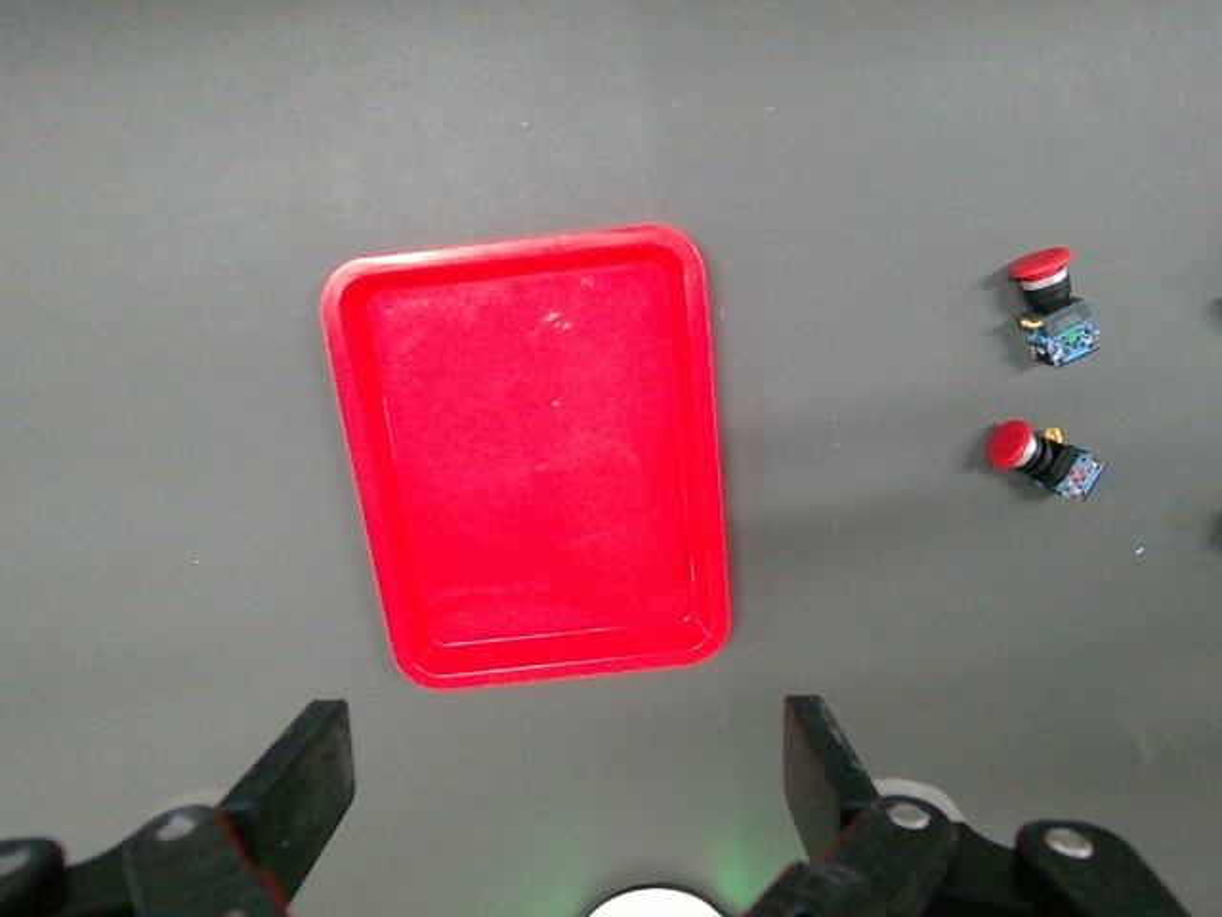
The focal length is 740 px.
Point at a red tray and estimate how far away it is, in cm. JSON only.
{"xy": [524, 381], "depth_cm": 54.5}
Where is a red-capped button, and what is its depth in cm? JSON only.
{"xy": [1037, 266], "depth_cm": 50.8}
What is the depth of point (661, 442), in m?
0.558
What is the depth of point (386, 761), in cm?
62.9
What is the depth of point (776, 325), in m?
0.539
